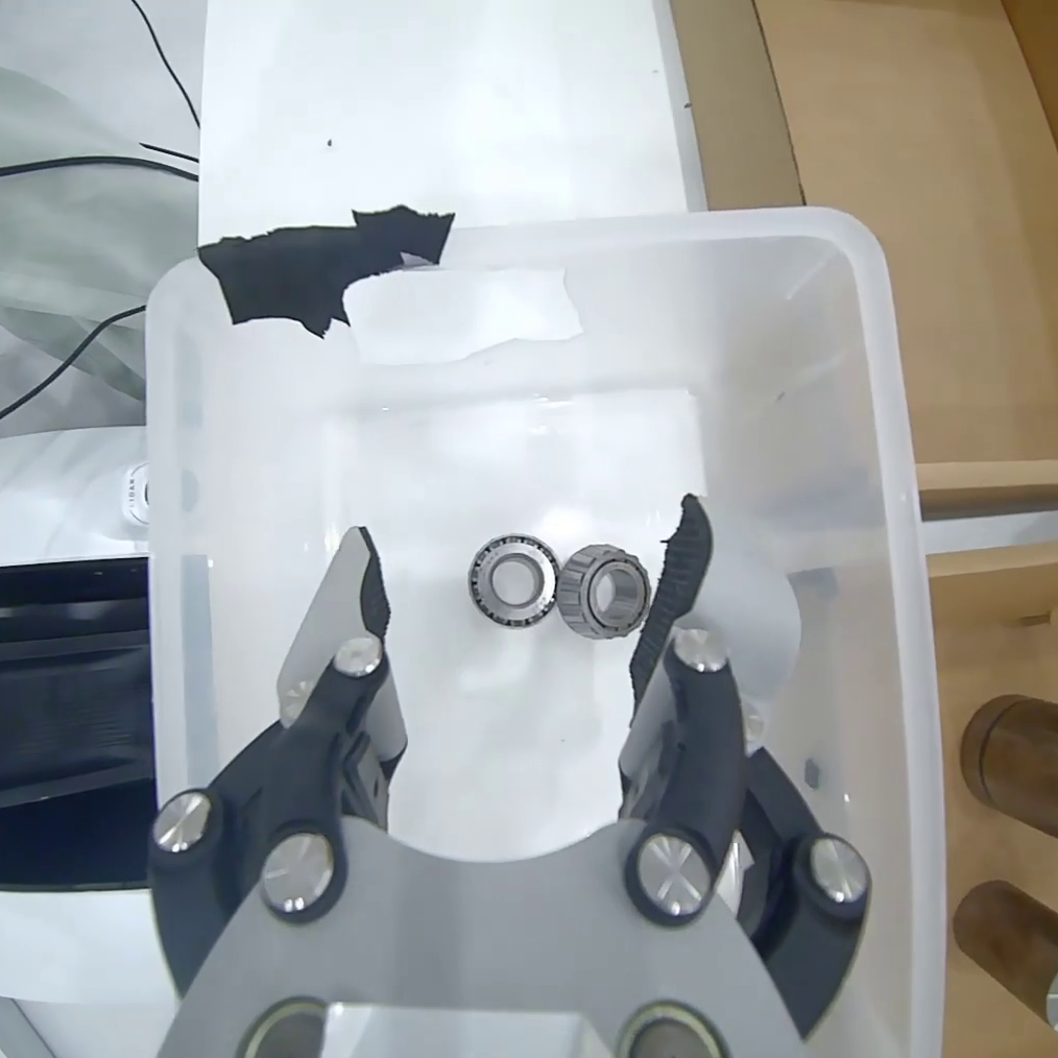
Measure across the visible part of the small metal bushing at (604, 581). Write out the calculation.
Real size ~ 3.6 cm
Opposite edges: (604, 545), (604, 638)
Apparent size = 638 - 545 = 93 px
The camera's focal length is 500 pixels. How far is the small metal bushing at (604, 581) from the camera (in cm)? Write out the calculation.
Distance from the camera = focal length * real size / apparent size = 500 * 3.6 / 93 = 19.4 cm
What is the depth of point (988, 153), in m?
0.222
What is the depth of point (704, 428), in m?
0.218
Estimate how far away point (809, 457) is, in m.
0.154
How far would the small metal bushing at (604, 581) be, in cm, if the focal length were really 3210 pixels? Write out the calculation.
Distance from the camera = focal length * real size / apparent size = 3210 * 3.6 / 93 = 124.3 cm
